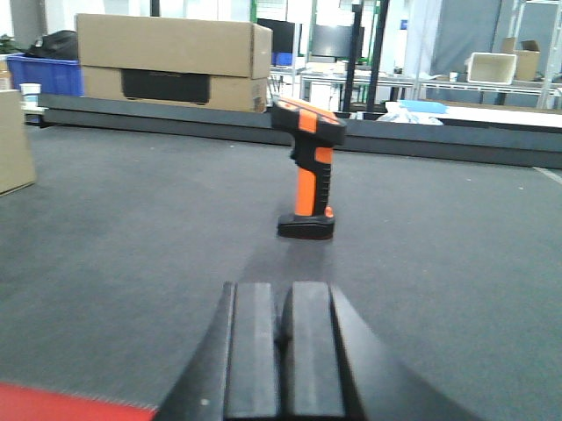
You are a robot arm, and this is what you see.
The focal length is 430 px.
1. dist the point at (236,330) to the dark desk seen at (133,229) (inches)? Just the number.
20.6
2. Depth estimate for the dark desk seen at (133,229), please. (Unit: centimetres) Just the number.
58.4
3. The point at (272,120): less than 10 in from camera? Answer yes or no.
No
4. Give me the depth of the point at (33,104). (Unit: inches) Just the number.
48.4
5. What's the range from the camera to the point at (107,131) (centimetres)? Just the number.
117.4
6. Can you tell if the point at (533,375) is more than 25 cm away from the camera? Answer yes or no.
Yes
